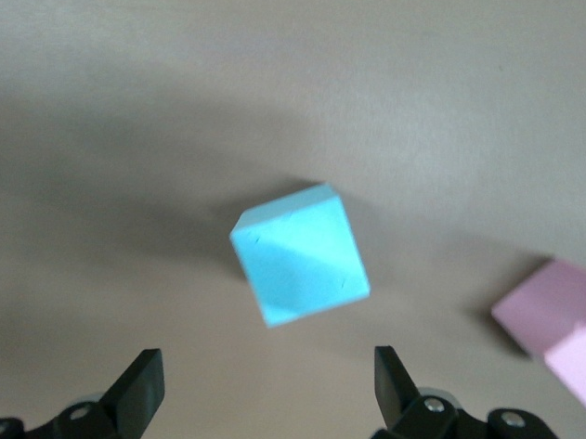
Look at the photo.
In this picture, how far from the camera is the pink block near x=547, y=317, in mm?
228 mm

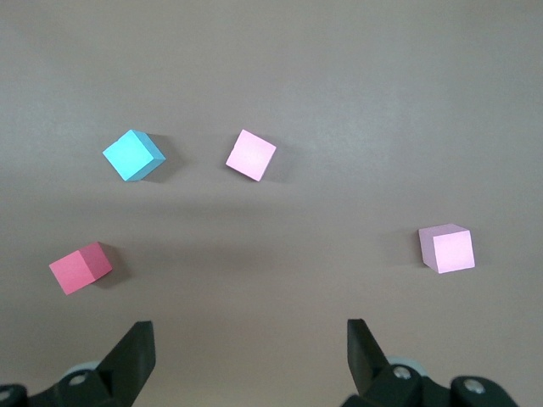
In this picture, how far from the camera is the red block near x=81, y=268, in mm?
539 mm

